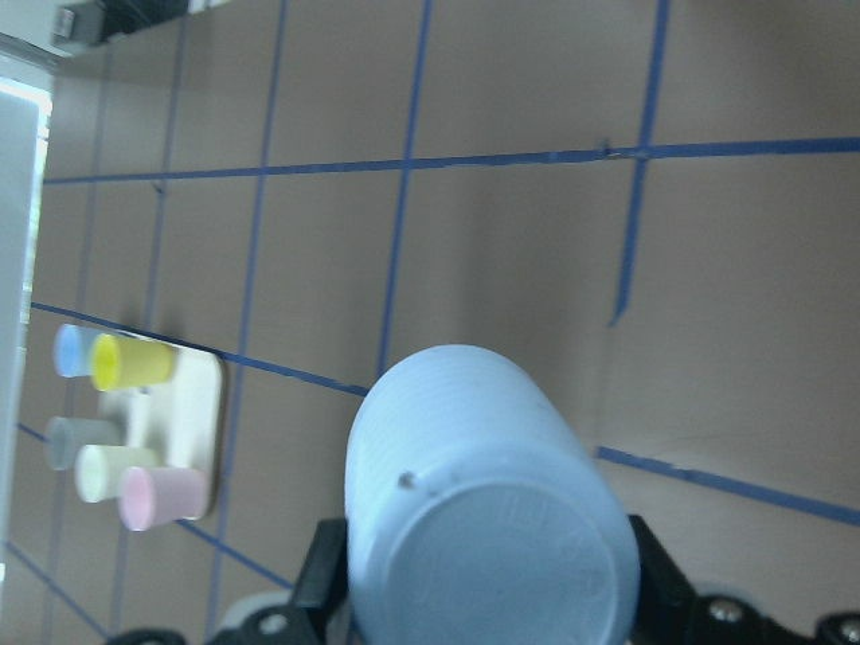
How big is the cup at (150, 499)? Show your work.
Physical span ≈ 10.3 cm
Endpoints: (120, 499), (206, 499)
Apparent span = 206 − 120 = 86 px
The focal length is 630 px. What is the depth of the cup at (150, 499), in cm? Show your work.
Depth = focal length × physical span ÷ apparent span = 630 × 10.3 ÷ 86 = 75.5 cm
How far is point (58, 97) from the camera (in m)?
1.193
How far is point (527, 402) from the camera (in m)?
0.154
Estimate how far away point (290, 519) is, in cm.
71.1
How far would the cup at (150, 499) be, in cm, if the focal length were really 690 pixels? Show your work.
Depth = focal length × physical span ÷ apparent span = 690 × 10.3 ÷ 86 = 82.6 cm
